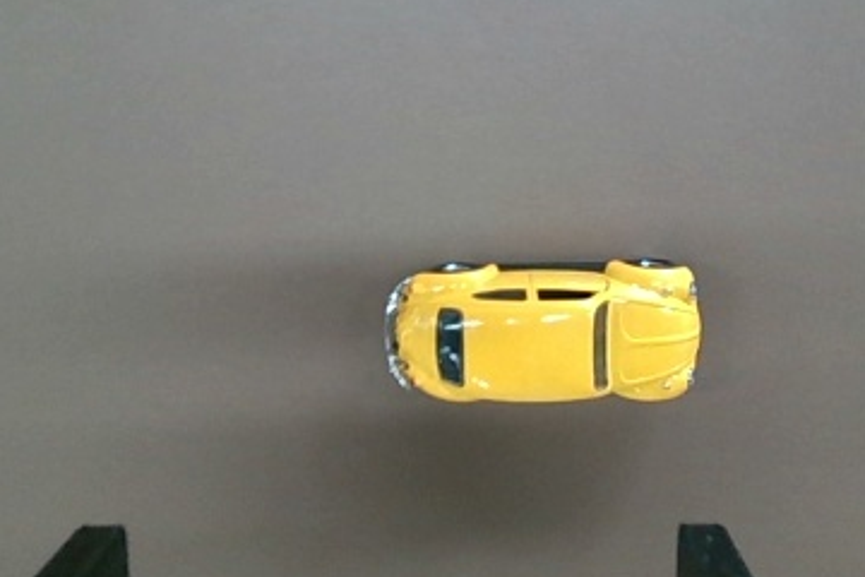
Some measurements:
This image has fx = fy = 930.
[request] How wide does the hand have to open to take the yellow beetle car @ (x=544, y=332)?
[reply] 4.7 cm
